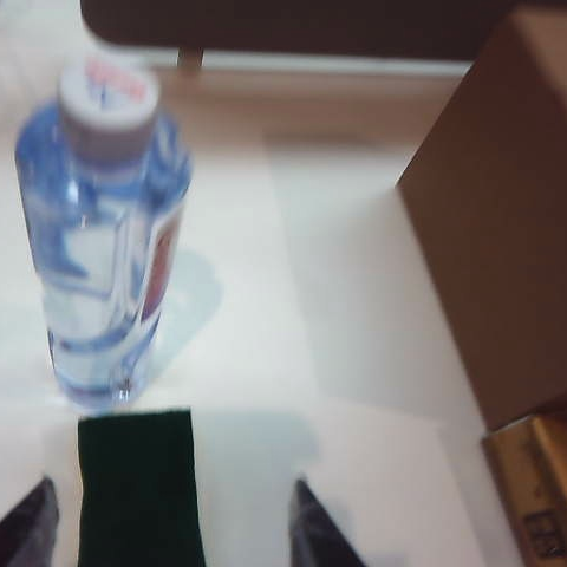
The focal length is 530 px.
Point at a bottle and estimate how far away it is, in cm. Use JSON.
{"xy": [103, 168], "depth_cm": 16.4}
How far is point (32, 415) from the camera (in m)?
0.34
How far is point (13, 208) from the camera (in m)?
0.41
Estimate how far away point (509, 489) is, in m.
0.36
